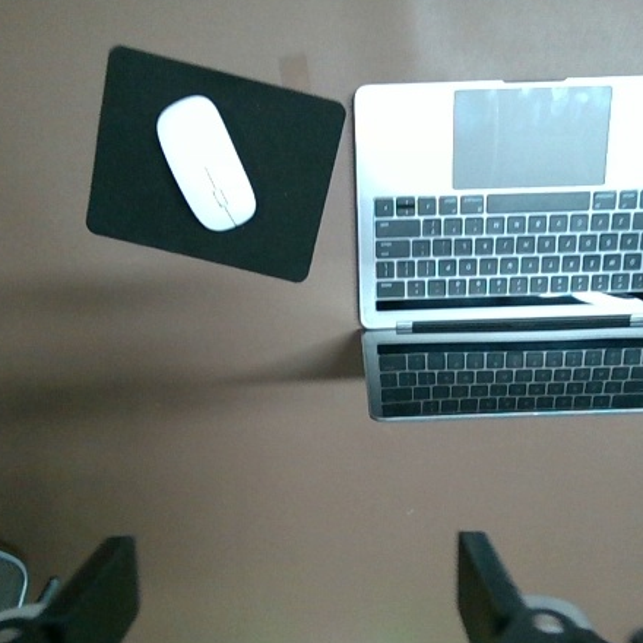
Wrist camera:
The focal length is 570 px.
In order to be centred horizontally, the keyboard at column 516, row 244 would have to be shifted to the left.
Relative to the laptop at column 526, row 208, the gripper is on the left.
